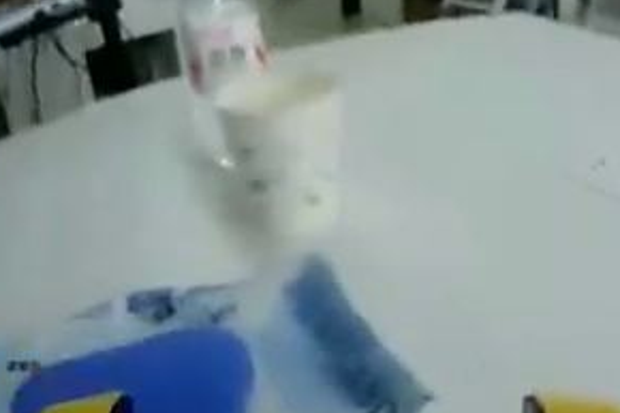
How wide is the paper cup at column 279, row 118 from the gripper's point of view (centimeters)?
5.9 cm
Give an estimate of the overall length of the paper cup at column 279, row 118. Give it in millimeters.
97 mm
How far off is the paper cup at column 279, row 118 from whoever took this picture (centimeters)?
21.8 cm
